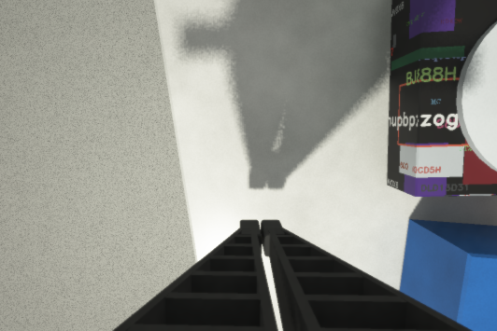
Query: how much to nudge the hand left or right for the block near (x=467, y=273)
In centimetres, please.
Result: 9.2 cm right
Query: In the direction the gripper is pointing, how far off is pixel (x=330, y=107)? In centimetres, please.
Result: 3.3 cm
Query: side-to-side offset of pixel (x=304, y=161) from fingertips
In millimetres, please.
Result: 29 mm right
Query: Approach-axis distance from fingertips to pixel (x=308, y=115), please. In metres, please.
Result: 0.034 m
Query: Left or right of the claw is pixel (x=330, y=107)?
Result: right
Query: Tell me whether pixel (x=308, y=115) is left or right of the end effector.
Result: right
